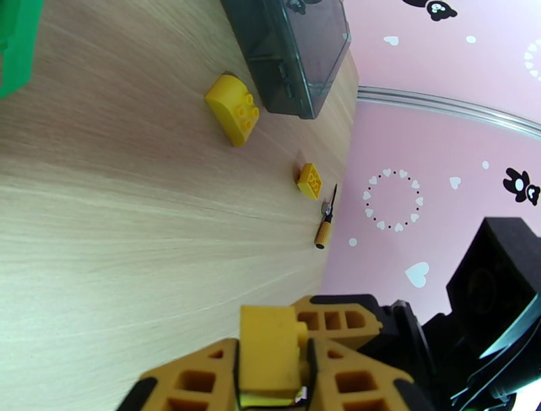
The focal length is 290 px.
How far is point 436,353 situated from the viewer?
115 mm

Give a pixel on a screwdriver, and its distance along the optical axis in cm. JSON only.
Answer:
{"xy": [326, 223], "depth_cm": 56.6}

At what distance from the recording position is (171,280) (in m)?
0.219

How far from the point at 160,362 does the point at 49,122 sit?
0.216 metres

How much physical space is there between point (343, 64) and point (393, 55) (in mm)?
133

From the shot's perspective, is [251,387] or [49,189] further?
[49,189]

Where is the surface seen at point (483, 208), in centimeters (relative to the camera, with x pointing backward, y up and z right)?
(-60.2, 0.5, 56.6)

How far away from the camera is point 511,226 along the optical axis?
8.2 centimetres

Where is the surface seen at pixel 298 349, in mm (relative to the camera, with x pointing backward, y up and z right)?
(-83, -45, 8)

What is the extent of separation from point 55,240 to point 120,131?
7.8 centimetres

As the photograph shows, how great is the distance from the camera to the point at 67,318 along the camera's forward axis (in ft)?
0.430

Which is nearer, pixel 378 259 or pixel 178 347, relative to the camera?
pixel 178 347

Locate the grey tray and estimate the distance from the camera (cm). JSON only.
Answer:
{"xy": [291, 46], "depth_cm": 20.9}

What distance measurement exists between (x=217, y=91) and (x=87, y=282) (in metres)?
0.173

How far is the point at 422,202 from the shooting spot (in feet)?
2.226

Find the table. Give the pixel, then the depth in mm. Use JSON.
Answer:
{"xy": [136, 203], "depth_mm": 176}

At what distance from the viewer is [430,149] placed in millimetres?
678

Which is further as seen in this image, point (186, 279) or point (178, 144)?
point (186, 279)

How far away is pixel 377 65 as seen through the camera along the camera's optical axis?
1.982 ft

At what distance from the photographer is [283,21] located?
18.9 cm
